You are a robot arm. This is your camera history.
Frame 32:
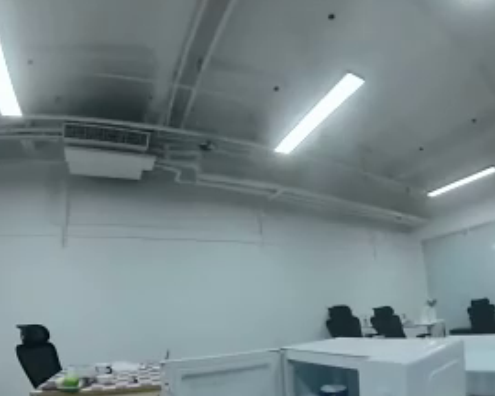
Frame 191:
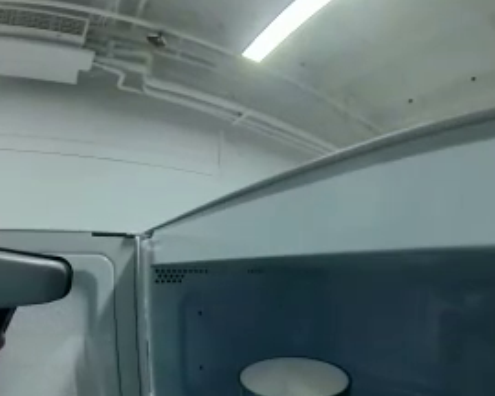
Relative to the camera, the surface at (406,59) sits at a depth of 3.52 metres.
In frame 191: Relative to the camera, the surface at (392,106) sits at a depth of 4.64 metres.
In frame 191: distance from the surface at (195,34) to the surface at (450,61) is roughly 3.35 metres
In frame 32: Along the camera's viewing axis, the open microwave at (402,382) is 0.39 metres out.
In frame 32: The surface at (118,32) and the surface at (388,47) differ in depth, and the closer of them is the surface at (118,32).
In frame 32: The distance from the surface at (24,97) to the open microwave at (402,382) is 4.06 metres.
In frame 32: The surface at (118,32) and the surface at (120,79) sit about 0.61 metres from each other.
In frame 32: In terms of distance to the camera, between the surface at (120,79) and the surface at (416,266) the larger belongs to the surface at (416,266).
